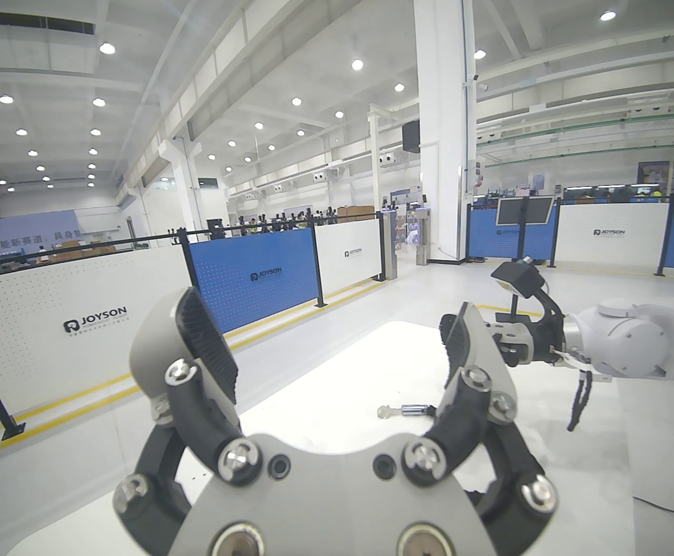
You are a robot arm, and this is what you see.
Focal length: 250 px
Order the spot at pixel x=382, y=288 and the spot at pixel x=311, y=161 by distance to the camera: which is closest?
spot at pixel x=382, y=288
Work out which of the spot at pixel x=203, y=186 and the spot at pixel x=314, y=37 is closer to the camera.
spot at pixel x=314, y=37
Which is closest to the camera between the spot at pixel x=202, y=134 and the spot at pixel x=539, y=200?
spot at pixel x=539, y=200
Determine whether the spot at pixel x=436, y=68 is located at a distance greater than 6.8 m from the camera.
no
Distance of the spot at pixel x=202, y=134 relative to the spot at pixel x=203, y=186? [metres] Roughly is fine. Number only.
1.3
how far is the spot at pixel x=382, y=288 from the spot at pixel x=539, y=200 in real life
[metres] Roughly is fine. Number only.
2.2
